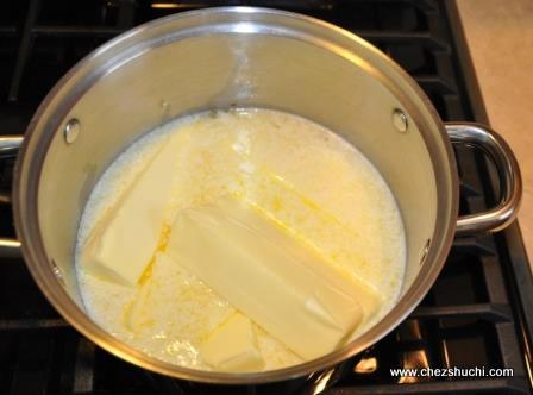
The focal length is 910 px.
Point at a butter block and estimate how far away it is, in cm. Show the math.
Position in the image: (269, 276)
Endpoints: (176, 217), (352, 328)
Span in pixels = √((352 - 176)² + (328 - 217)²) = 208 px
Actual span ≈ 12.1 cm
Depth = focal length · actual span / span in pixels = 910 · 12.1 / 208 = 52.9 cm
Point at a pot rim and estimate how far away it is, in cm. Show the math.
Position in the image: (181, 371)
Endpoints: (13, 211), (452, 225)
Span in pixels = √((452 - 13)² + (225 - 211)²) = 439 px
Actual span ≈ 21.2 cm
Depth = focal length · actual span / span in pixels = 910 · 21.2 / 439 = 43.9 cm
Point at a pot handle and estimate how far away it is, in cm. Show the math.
Position in the image: (503, 173)
Endpoints: (481, 125), (499, 230)
Span in pixels = √((499 - 481)² + (230 - 125)²) = 107 px
Actual span ≈ 5.6 cm
Depth = focal length · actual span / span in pixels = 910 · 5.6 / 107 = 47.6 cm
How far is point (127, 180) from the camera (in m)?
0.580
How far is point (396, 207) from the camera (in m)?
0.578
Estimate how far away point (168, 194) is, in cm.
57.1
